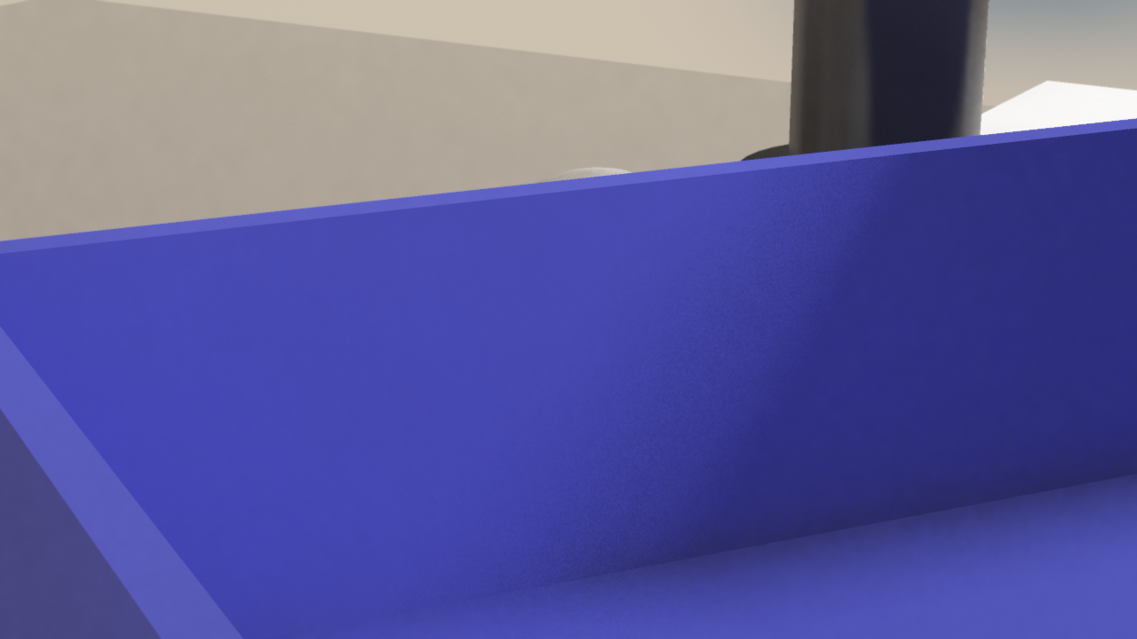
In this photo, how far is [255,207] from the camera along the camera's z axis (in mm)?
4224

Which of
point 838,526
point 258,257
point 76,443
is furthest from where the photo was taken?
point 838,526

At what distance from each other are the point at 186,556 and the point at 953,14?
9.83 inches

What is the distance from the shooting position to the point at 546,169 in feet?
14.847

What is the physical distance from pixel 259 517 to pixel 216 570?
11mm

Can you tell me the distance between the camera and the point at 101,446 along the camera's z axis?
1.185 ft

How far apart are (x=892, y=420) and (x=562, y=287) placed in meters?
0.077

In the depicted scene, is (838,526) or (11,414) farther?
(838,526)

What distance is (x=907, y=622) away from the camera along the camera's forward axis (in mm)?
391

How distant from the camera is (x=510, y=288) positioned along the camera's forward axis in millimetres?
385

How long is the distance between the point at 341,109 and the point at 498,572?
469.6 cm

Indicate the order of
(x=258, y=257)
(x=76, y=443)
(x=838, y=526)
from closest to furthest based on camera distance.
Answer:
(x=76, y=443) < (x=258, y=257) < (x=838, y=526)

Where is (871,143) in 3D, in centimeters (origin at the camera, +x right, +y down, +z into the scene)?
(7.2, -4.2, 54.2)

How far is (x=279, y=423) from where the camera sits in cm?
37.3

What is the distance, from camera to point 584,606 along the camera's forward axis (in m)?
0.396

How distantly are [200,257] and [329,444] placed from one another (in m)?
0.040

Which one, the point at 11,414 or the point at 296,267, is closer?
the point at 11,414

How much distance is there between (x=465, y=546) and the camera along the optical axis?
39.5 centimetres

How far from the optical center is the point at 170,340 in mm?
361

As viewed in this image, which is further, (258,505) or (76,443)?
(258,505)

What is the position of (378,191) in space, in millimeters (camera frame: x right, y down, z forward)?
(-362, -245, 4345)

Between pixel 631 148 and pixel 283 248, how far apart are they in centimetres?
435.2

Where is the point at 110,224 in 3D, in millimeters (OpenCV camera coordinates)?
(-825, -170, 4097)
